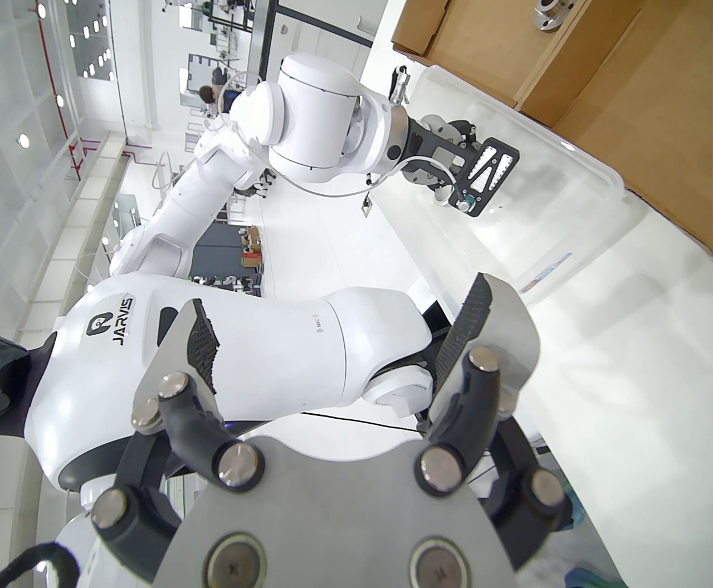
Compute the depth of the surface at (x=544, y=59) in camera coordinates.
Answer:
234 millimetres
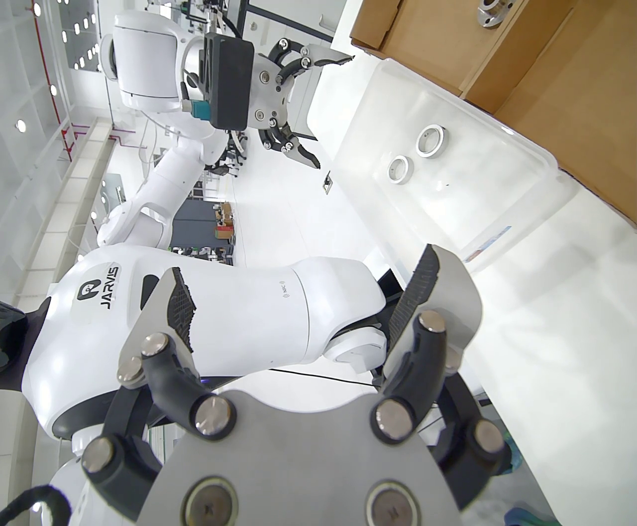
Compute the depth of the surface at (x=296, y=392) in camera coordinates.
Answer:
2141 millimetres
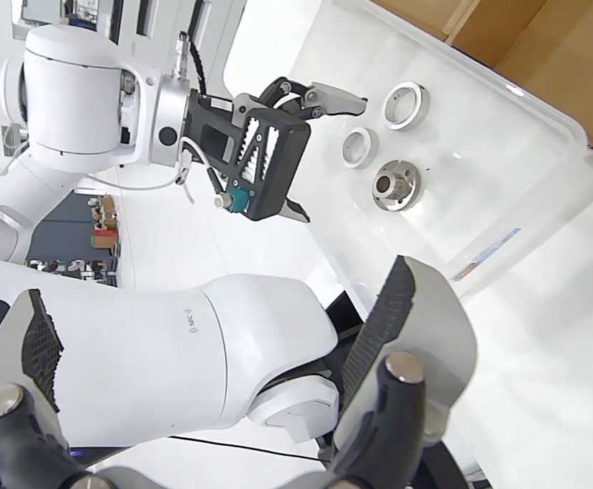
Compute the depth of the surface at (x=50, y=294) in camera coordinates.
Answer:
364 millimetres
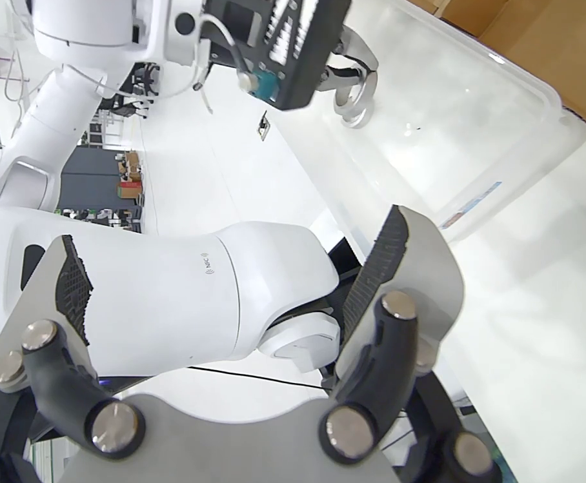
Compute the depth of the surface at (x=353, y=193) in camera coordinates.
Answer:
441 millimetres
